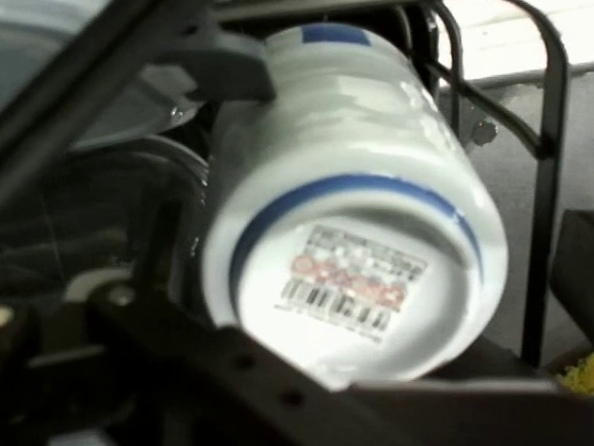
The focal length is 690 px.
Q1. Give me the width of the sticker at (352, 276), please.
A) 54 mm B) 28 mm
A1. B) 28 mm

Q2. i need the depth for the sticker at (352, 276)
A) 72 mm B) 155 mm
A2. B) 155 mm

